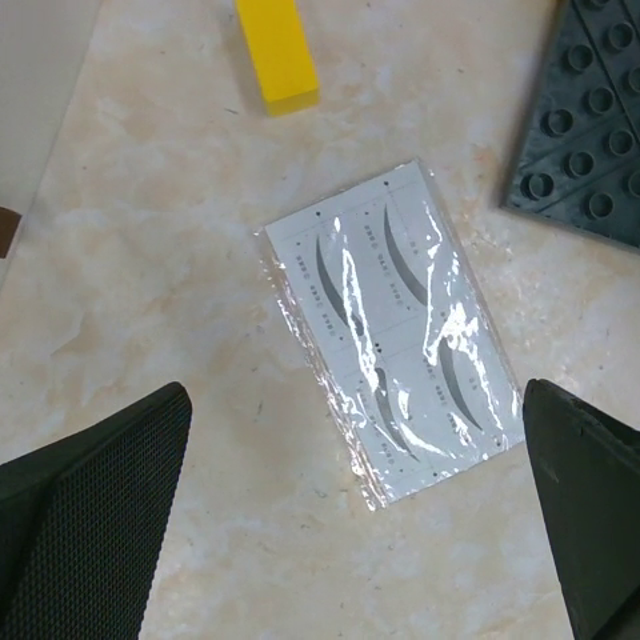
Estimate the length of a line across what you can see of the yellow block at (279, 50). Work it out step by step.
True size: about 2.4 cm
Edges: (253, 59), (305, 43)
Size in pixels = sqrt((305 - 253)^2 + (59 - 43)^2) = 54 px
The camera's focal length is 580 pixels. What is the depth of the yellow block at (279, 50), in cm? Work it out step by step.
Depth = focal length * true size / size in pixels = 580 * 2.4 / 54 = 25.8 cm
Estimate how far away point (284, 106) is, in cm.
26.2
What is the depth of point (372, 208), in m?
0.281
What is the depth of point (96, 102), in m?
0.268
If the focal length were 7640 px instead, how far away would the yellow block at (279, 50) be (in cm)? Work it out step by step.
Depth = focal length * true size / size in pixels = 7640 * 2.4 / 54 = 339.6 cm
